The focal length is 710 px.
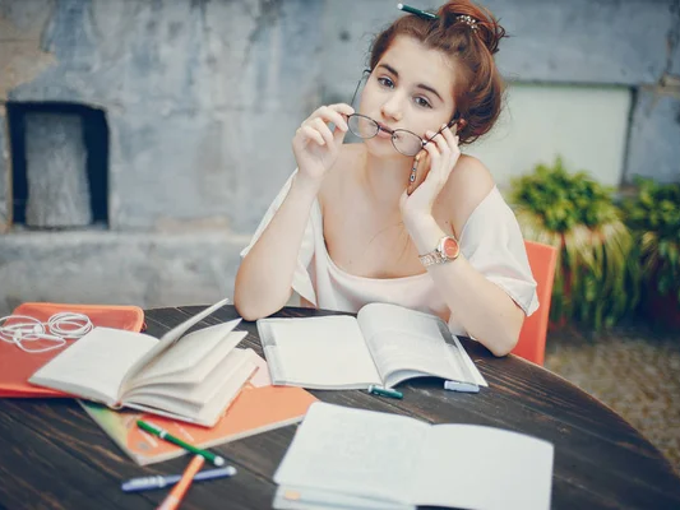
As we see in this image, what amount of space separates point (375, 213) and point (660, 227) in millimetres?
2385

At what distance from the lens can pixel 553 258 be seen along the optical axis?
75.9 inches

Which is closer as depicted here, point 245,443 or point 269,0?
point 245,443

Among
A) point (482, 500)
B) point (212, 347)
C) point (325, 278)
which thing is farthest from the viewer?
point (325, 278)

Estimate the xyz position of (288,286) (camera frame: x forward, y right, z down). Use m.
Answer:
(1.87, -0.13, 0.08)

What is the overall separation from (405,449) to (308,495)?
0.21 metres

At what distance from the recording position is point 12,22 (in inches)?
123

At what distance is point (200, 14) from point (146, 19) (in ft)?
0.82

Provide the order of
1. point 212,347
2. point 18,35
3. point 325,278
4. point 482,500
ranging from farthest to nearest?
point 18,35 > point 325,278 > point 212,347 > point 482,500

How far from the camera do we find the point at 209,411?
50.0 inches

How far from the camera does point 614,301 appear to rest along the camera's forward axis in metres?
3.90

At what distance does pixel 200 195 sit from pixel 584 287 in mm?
2052

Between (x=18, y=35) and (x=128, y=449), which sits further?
(x=18, y=35)

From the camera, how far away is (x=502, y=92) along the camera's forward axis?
6.48 ft

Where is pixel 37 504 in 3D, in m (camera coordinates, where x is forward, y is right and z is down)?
(1.05, -0.45, 0.37)

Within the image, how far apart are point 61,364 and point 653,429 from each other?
2503 mm

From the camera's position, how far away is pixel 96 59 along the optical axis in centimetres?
324

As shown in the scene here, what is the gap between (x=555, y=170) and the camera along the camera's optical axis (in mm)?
3930

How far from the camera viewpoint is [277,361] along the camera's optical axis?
4.91 feet

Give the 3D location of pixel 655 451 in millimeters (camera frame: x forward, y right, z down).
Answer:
(1315, 579, 362)

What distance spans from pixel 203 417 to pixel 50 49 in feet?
8.29

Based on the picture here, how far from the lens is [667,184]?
13.8 ft

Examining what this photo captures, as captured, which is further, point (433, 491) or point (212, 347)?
point (212, 347)
